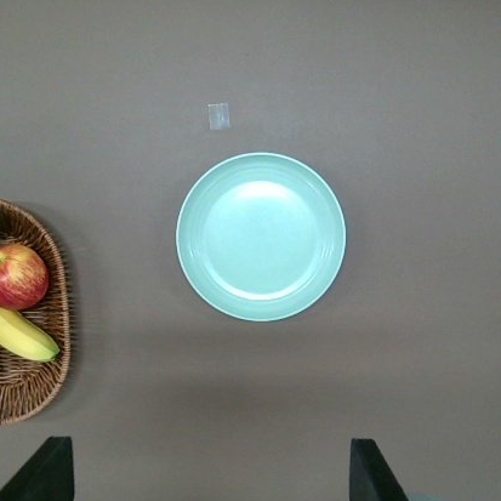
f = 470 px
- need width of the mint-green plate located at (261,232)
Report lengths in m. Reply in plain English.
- It measures about 0.20 m.
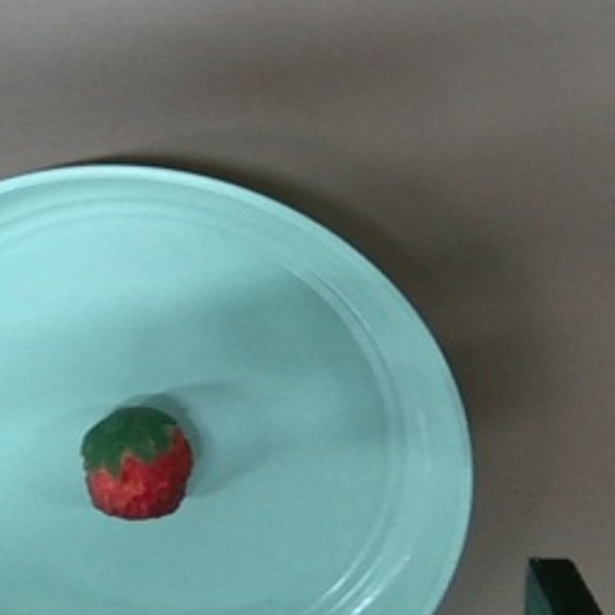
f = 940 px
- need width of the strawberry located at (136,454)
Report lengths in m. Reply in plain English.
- It measures about 0.03 m.
